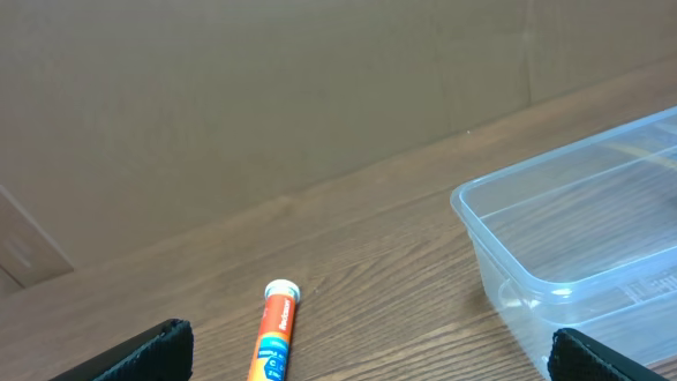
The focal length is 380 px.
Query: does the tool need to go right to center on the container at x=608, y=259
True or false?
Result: true
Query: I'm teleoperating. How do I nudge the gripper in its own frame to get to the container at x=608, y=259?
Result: 199 mm right, 102 mm down and 191 mm forward
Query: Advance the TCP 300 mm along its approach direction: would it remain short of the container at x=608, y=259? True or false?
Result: false
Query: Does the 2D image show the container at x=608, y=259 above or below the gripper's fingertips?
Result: above
